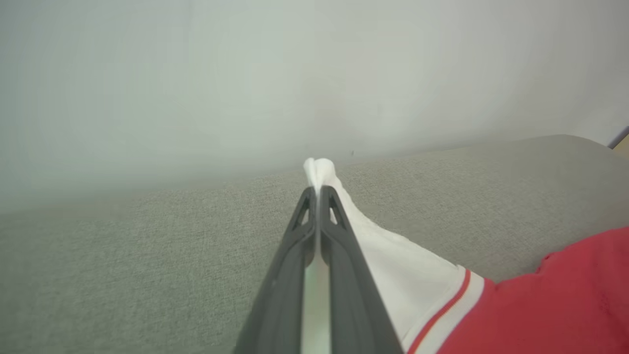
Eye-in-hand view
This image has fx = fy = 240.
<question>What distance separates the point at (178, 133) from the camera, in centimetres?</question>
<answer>32.5 centimetres.</answer>
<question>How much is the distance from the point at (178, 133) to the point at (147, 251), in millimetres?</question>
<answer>201 millimetres.</answer>
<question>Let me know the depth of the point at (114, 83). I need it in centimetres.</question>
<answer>26.4 centimetres.</answer>
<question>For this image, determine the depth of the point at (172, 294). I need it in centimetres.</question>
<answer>15.6 centimetres.</answer>
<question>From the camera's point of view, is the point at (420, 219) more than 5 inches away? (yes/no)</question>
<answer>Yes.</answer>
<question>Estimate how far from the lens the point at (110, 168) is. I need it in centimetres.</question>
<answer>32.4 centimetres.</answer>
